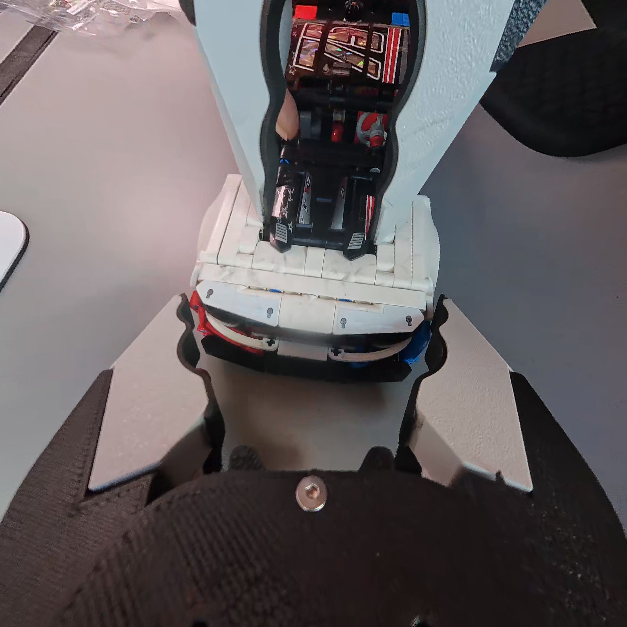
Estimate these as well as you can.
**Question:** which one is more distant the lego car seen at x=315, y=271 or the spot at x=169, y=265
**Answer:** the spot at x=169, y=265

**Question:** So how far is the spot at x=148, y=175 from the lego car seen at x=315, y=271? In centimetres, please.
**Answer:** 18.2 cm

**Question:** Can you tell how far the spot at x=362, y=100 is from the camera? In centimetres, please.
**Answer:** 13.2 cm

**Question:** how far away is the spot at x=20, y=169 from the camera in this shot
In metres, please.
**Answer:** 0.208 m

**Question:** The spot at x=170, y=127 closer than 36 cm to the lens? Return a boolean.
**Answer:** true

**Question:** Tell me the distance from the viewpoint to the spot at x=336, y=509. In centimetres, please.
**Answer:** 4.8 cm

